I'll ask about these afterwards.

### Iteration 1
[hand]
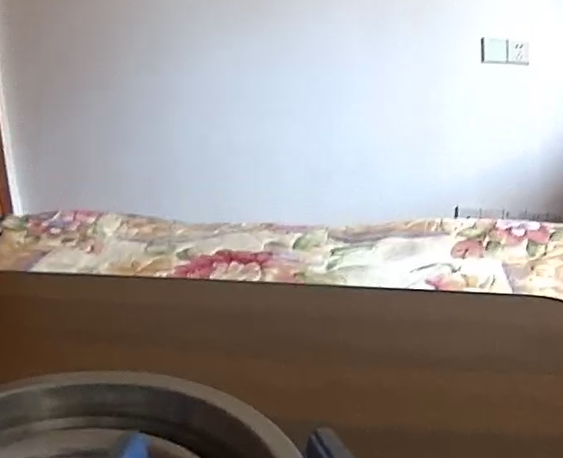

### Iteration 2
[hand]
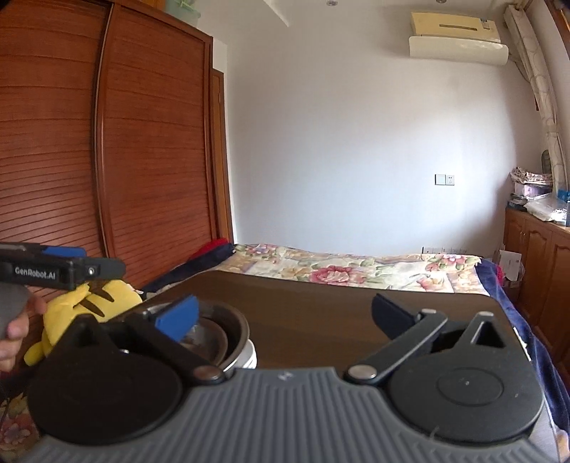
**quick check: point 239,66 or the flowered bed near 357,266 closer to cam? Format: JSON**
{"value": "flowered bed near 357,266"}

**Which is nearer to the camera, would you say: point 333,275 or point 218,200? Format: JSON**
{"value": "point 333,275"}

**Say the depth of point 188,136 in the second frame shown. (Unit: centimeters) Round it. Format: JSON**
{"value_cm": 120}

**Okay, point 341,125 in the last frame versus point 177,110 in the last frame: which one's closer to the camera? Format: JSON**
{"value": "point 177,110 in the last frame"}

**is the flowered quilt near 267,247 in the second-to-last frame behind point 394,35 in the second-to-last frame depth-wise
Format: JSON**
{"value": false}

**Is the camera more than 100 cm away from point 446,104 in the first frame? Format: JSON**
{"value": true}

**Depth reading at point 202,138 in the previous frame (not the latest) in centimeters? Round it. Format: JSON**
{"value_cm": 216}

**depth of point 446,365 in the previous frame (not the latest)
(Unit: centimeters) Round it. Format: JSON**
{"value_cm": 34}

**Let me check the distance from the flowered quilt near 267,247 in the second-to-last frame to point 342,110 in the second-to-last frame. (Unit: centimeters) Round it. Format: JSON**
{"value_cm": 88}

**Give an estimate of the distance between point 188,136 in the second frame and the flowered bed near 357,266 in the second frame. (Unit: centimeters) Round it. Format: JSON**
{"value_cm": 107}

